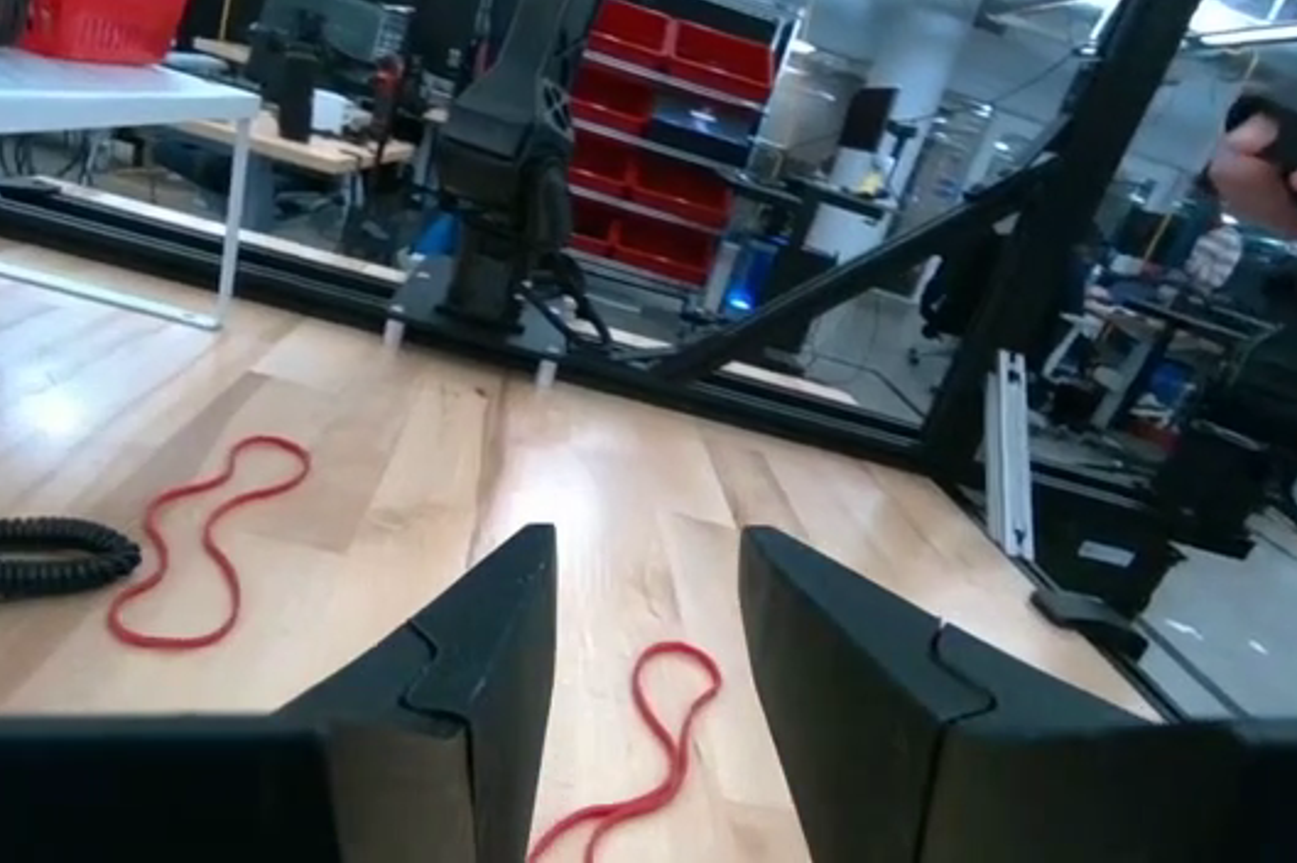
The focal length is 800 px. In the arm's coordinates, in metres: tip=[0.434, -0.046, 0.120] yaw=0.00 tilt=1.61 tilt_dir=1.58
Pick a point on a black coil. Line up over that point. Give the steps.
Black coil: at (15, 577)
Going straight down, the gripper lands: below the image
Gap right in the image ≈ -0.158 m
Gap up in the image ≈ 0.112 m
Image right, in the arm's axes = (cos(yaw), sin(yaw)) = (cos(0.00), sin(0.00)) = (1.000, 0.000)
Image up, in the arm's axes = (-sin(yaw), cos(yaw)) = (0.000, 1.000)
Move = gap right × image right + gap up × image up = -0.158 × (1.000, 0.000) + 0.112 × (0.000, 1.000) = (-0.158, 0.112) m
Goal = tip + move = (0.434, -0.046) + (-0.158, 0.112) = (0.276, 0.066) m
Length of the move = √((-0.158)² + 0.112²) = 0.194 m
Lined up before moving (within 0.02 m)? 0.194 ≥ 0.02, so no
